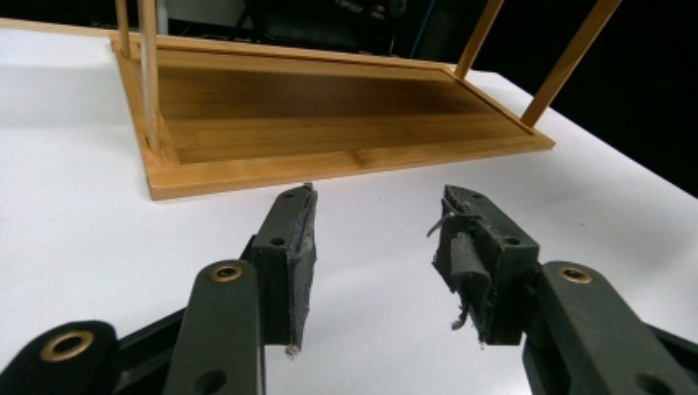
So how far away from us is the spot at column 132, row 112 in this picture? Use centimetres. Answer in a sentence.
In camera coordinates, the spot at column 132, row 112 has a depth of 25.9 cm.
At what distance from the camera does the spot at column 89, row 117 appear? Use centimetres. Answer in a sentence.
The spot at column 89, row 117 appears at a camera distance of 25.1 cm.
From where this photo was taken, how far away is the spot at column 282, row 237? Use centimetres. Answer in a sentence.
The spot at column 282, row 237 appears at a camera distance of 7.8 cm.
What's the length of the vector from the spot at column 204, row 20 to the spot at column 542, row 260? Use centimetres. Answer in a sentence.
The estimated distance from the spot at column 542, row 260 to the spot at column 204, row 20 is 172.1 cm.
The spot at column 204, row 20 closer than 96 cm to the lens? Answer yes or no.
No.
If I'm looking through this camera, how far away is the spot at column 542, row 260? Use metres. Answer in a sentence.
In this image, the depth of the spot at column 542, row 260 is roughly 0.278 m.
